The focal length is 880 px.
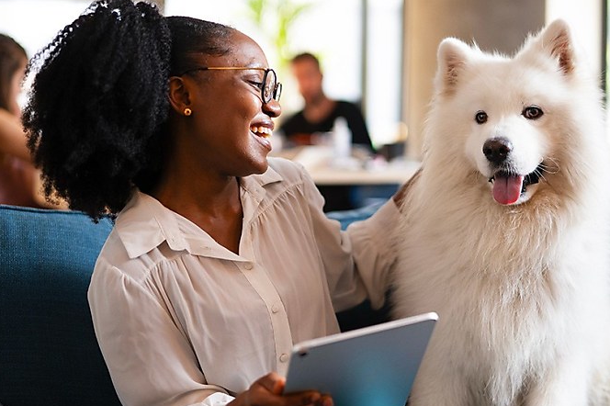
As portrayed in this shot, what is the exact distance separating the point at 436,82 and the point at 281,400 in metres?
0.93

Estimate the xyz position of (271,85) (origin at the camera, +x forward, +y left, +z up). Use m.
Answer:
(1.83, 0.07, 0.24)

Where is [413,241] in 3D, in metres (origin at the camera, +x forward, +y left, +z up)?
(2.00, -0.25, -0.09)

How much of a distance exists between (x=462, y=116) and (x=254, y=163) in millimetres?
488

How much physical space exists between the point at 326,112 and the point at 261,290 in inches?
215

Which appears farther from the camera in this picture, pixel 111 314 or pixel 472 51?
pixel 472 51

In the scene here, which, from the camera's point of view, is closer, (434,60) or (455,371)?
(455,371)

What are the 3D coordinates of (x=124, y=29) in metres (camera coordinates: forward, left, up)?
(1.70, 0.35, 0.33)

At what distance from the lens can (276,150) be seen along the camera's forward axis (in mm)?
6418

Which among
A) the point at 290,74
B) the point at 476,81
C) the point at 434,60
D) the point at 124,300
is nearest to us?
the point at 124,300

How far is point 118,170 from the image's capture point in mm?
1741

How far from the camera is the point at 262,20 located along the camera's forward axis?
9096 millimetres

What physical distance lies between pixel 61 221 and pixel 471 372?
0.99 meters

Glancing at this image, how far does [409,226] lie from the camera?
81.0 inches

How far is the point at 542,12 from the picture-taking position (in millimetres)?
5341

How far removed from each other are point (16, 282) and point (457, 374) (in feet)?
3.21

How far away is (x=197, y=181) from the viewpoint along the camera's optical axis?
1839 millimetres

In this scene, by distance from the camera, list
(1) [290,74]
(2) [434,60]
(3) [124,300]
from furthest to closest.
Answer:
(1) [290,74] → (2) [434,60] → (3) [124,300]

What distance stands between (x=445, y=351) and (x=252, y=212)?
0.51 m

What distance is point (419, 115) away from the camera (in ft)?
21.8

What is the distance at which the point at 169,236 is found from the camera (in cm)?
172

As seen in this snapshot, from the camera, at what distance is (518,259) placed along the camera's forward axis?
73.0 inches
